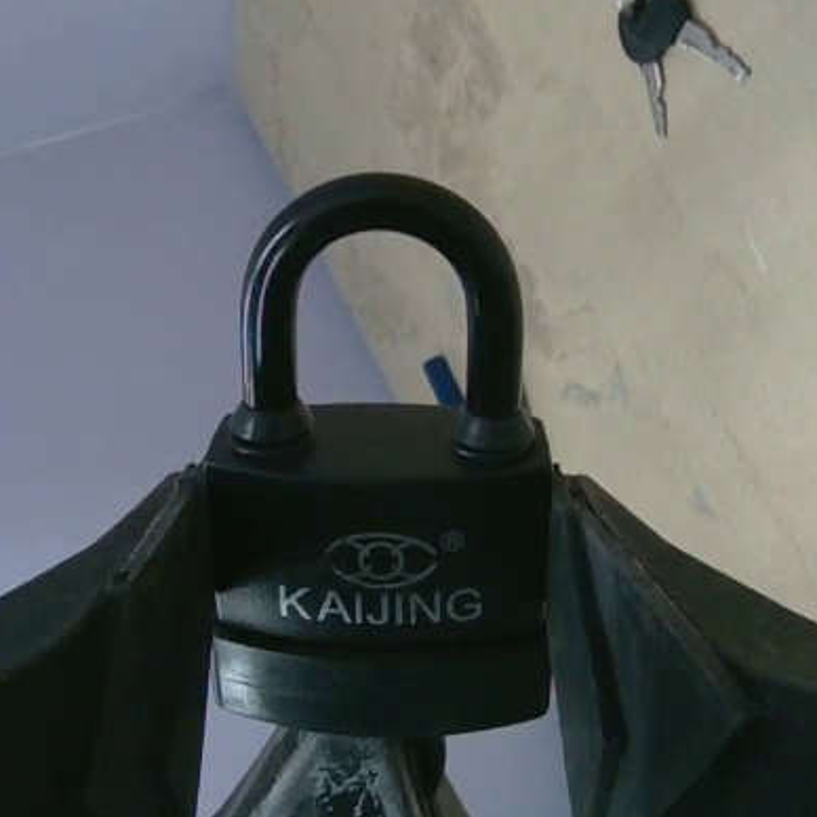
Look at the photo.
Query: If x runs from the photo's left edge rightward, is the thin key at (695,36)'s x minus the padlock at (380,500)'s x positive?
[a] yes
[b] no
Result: [a] yes
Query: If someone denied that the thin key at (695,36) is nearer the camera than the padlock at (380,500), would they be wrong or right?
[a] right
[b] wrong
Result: [a] right
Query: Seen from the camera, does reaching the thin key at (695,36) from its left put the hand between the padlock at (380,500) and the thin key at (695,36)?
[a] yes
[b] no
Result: [a] yes
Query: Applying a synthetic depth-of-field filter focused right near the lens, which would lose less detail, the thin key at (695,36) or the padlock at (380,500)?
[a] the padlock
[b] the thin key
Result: [a] the padlock
